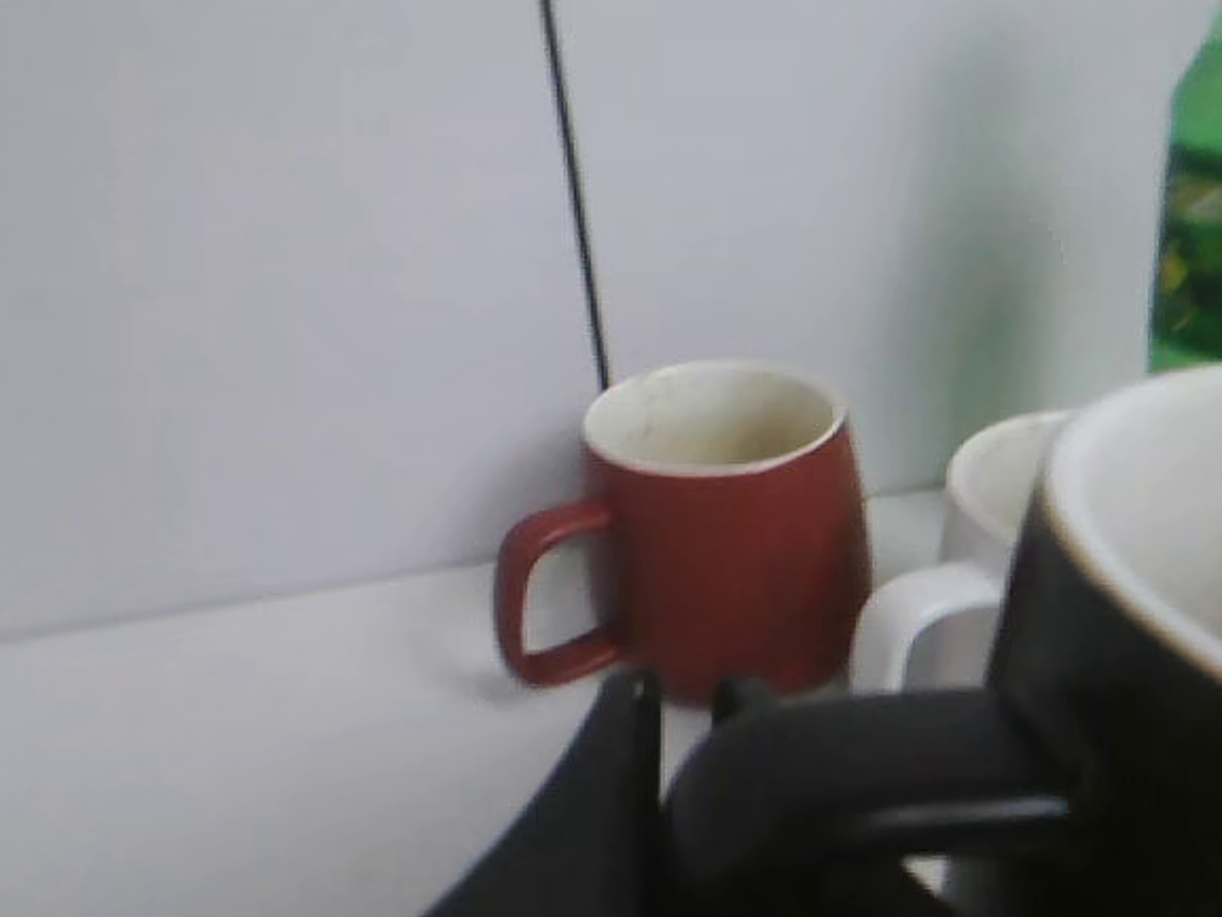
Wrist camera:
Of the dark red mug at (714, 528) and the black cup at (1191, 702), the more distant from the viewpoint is the dark red mug.
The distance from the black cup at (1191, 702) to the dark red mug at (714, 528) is 21.7 cm.
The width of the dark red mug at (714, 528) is 10.6 cm.
